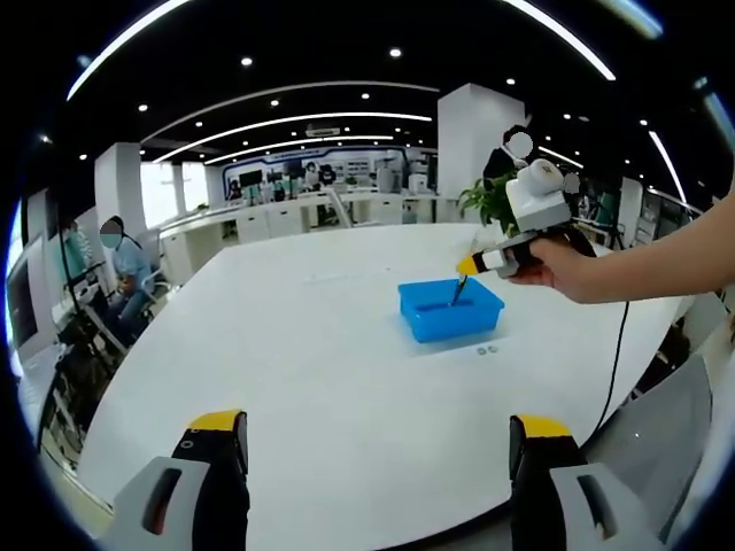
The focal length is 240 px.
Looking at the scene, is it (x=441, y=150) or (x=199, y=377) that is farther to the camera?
(x=441, y=150)

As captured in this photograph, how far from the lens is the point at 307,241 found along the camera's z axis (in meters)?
0.944

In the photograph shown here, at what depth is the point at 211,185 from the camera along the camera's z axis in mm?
4510

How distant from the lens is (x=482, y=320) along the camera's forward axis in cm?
39.2

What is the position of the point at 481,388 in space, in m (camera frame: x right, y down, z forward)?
(0.138, 0.126, 0.296)

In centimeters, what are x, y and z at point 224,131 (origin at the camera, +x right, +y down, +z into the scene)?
(-303.1, -321.3, 317.6)

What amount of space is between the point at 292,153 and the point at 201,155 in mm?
2312

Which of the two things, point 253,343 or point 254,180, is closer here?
point 253,343

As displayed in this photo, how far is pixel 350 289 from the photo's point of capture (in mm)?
560

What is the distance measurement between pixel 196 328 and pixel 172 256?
2.728 metres

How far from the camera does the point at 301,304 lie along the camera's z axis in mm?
503

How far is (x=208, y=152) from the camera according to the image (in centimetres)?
374.8

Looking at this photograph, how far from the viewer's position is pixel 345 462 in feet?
0.698

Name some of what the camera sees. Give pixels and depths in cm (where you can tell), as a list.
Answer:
- white bench (322, 379): 32.2 cm
- blue container (451, 311)

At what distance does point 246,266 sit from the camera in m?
0.732

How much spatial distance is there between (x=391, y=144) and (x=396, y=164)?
62.6 cm

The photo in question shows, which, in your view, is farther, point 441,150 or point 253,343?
point 441,150

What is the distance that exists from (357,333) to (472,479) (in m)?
0.295
